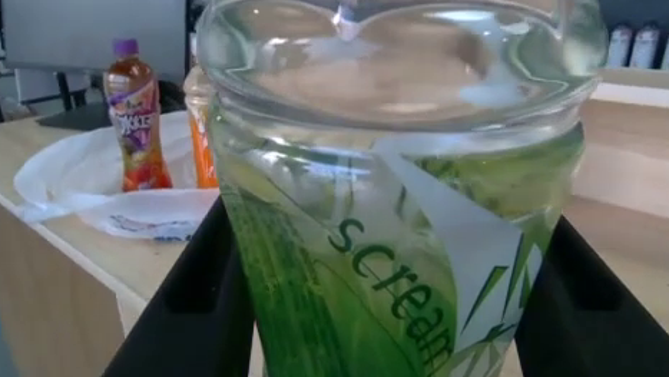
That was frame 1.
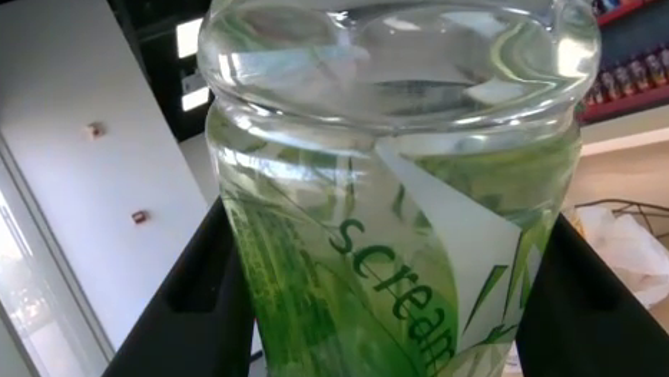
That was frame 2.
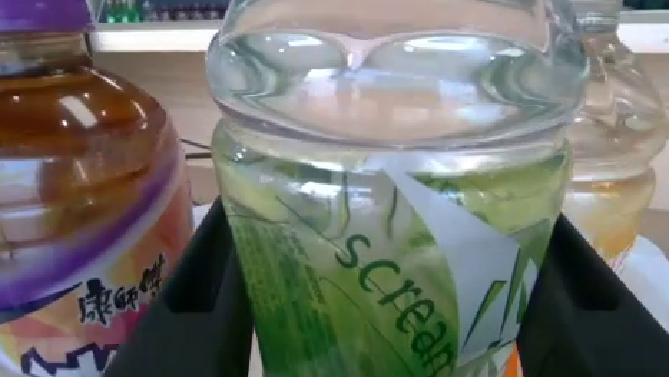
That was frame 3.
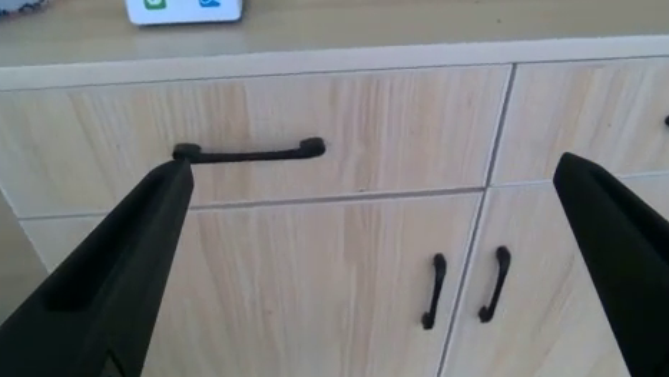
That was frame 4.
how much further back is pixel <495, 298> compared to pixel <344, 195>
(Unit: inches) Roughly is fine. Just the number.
4

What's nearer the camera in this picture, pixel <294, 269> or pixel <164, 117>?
pixel <164, 117>

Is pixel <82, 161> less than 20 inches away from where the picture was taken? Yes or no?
yes

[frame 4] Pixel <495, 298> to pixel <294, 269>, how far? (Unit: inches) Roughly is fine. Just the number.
10

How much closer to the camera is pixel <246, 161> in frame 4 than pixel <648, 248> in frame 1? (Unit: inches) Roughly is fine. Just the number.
3

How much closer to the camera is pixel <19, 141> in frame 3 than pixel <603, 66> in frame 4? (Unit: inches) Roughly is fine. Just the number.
13

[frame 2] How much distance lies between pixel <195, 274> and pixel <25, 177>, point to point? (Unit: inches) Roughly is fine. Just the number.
149

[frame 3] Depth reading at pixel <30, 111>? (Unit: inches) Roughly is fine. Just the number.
4

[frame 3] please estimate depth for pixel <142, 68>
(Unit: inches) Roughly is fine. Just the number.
21

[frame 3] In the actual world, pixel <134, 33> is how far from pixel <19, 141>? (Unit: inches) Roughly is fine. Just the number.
14

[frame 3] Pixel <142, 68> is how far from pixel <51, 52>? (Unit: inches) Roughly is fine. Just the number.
18

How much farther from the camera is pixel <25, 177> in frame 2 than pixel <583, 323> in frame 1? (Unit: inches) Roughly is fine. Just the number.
124

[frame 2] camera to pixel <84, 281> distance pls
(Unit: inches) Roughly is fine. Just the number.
127

